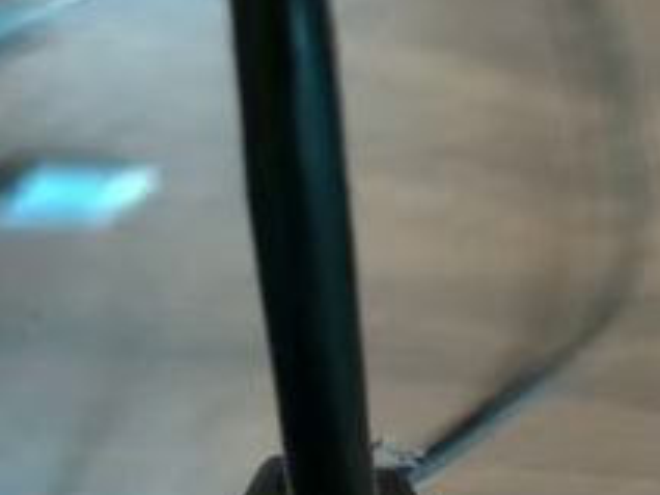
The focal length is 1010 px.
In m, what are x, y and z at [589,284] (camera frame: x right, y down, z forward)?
(0.074, 0.010, 0.291)

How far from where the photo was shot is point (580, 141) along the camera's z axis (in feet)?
0.922

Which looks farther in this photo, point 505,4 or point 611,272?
point 611,272

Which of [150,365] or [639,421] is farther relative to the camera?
[639,421]

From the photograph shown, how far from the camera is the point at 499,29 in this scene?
265 mm

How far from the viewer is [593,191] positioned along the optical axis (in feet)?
0.936

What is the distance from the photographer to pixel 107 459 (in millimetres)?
246

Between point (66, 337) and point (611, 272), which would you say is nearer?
point (66, 337)

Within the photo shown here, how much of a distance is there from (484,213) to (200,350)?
0.275ft

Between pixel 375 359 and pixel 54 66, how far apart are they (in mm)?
110

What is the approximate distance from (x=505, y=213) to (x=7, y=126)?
0.431 ft

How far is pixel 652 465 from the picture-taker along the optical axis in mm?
311

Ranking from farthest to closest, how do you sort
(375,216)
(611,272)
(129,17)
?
1. (611,272)
2. (375,216)
3. (129,17)

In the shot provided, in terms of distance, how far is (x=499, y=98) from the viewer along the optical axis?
0.269 m

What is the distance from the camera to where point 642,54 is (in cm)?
28.4

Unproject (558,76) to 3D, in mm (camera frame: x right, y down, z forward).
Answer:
(63, -47, 274)

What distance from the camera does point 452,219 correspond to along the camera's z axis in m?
0.270

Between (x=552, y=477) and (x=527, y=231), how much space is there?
74 millimetres

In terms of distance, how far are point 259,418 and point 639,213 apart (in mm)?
125

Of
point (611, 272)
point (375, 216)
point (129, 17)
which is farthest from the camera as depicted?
point (611, 272)

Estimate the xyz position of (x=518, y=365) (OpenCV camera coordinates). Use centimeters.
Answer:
(5.3, 3.3, 28.6)

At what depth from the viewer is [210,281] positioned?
24.8 centimetres

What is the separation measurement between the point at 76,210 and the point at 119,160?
0.015m
